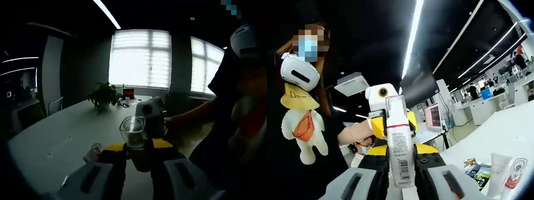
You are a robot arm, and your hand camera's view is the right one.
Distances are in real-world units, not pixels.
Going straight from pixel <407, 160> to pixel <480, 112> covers 3.0 m.
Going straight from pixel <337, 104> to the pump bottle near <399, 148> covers 4.9 m.
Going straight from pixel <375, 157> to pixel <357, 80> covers 2.8 m.
